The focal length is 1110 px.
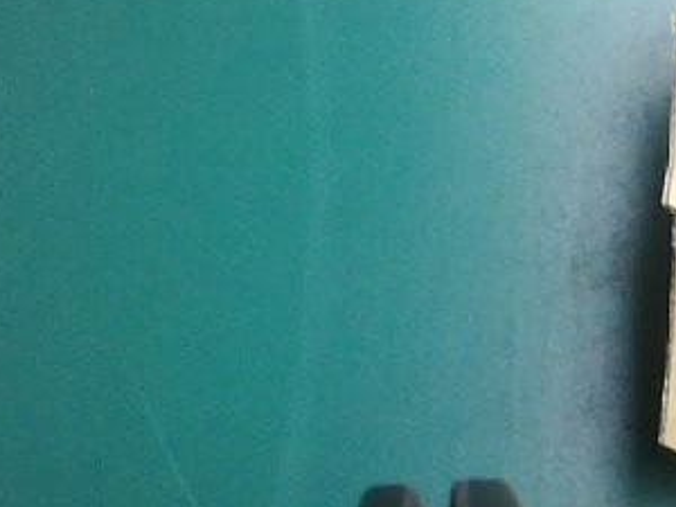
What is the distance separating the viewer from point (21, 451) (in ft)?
1.175

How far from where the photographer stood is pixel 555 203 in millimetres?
361

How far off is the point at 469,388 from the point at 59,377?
0.131 metres

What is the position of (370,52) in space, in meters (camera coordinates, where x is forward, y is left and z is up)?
(0.392, -0.012, 0.070)

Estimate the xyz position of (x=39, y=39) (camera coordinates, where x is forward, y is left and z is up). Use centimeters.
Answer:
(41.5, 10.7, 7.7)

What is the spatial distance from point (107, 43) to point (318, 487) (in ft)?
0.590

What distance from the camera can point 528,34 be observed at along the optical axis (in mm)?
384

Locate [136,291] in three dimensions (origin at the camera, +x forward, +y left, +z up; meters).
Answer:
(0.372, 0.066, -0.013)

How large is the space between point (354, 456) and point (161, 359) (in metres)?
0.071

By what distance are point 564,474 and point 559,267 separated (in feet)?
0.219

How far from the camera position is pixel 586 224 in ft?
1.171

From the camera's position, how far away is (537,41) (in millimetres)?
383

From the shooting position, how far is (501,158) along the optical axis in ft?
1.213

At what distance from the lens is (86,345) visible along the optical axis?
0.368 m

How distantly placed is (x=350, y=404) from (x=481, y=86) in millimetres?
118

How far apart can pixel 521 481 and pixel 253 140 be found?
5.79 inches

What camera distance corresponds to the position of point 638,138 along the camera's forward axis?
36.4 centimetres

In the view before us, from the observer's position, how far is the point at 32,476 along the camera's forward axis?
0.355 meters
